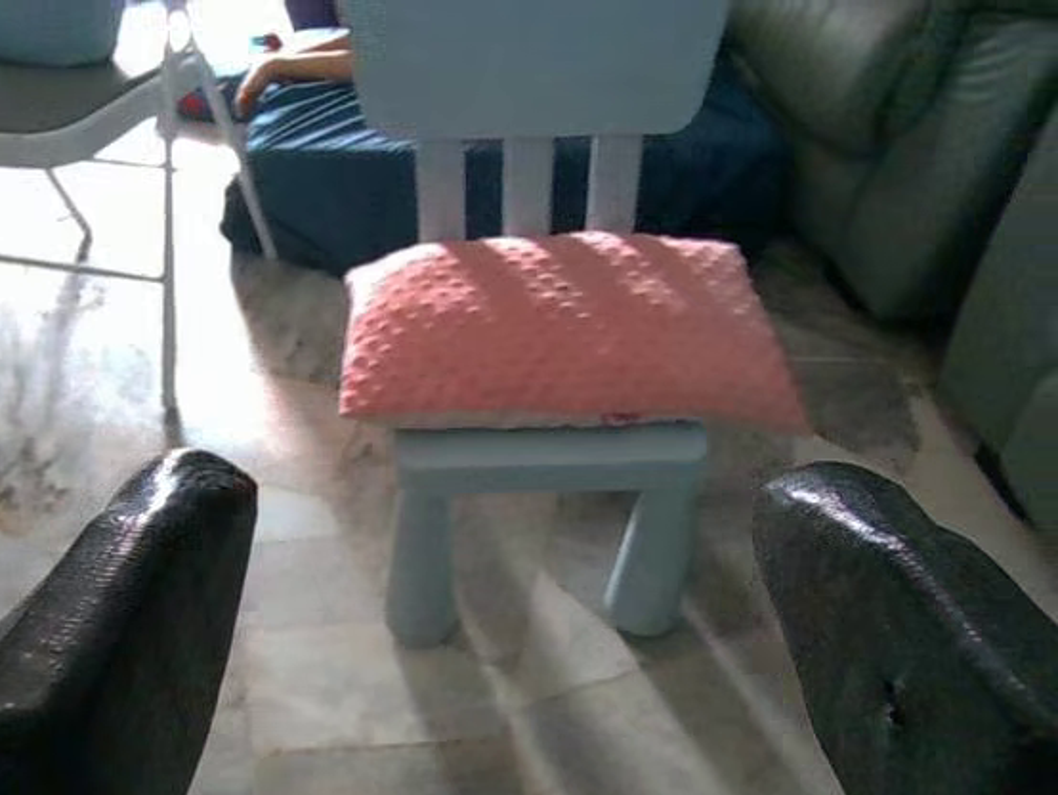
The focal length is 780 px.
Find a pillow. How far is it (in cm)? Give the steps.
Position in the image: (581, 329)
Edges: (349, 327), (773, 333)
Apparent span = sqrt((773 - 349)^2 + (333 - 327)^2) = 424 px
Physical span ≈ 38.5 cm
Depth = focal length * physical span / apparent span = 780 * 38.5 / 424 = 70.8 cm
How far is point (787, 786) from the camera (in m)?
0.759
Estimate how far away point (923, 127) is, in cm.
100.2
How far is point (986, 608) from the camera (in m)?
0.066
